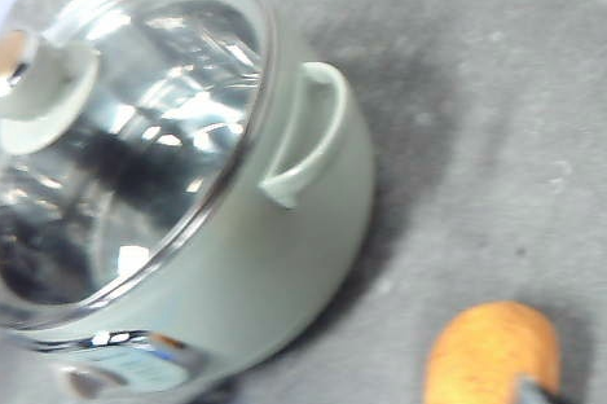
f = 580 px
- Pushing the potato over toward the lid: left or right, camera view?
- left
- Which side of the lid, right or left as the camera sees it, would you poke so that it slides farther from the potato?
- right
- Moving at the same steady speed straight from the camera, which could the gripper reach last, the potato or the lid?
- the lid
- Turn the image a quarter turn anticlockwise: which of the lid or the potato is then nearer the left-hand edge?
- the lid
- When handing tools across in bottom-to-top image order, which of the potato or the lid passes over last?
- the lid
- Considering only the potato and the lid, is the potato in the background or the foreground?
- the foreground
